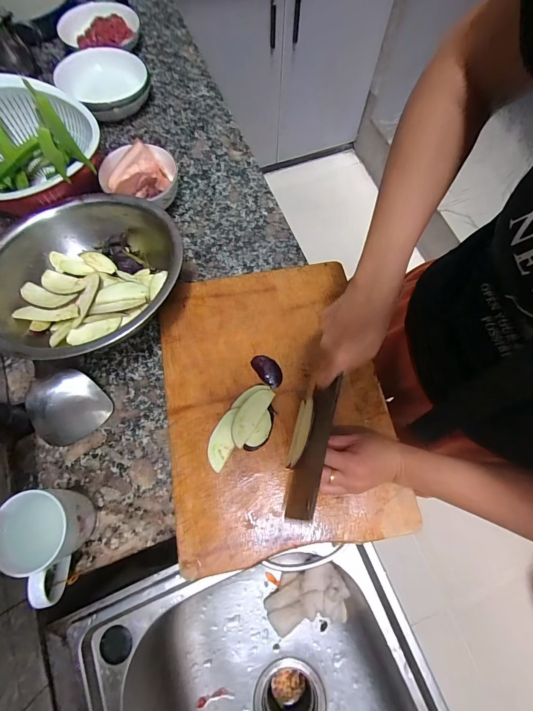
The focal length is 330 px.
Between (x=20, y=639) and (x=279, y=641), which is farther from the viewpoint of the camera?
(x=279, y=641)

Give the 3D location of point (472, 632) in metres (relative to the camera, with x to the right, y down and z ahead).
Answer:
(0.650, 0.871, 1.027)

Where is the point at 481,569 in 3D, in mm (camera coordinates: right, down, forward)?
(697, 694, 1056)

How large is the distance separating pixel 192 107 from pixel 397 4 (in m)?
1.01

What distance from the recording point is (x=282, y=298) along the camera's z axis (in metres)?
0.50

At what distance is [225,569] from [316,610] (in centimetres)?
24.2

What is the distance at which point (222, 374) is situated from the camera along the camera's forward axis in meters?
0.46

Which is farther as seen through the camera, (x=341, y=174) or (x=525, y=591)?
(x=341, y=174)

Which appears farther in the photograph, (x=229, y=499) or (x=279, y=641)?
(x=279, y=641)

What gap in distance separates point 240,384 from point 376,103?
146.6 centimetres

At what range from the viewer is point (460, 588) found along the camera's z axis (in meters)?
1.05

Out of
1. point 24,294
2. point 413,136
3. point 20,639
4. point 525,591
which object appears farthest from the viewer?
point 525,591

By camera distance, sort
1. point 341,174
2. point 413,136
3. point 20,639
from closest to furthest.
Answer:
point 413,136, point 20,639, point 341,174

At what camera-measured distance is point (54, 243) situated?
1.641 feet

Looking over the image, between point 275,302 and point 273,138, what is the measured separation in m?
1.39

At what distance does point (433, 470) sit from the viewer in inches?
14.09

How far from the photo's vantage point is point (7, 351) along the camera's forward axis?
37.3 cm

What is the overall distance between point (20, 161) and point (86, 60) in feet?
0.92

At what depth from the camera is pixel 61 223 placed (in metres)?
0.49

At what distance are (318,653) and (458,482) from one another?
399 mm

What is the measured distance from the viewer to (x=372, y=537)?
389 millimetres

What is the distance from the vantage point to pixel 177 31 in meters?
0.74

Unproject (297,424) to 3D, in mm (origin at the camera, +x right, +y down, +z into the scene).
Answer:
(40, 90, 426)
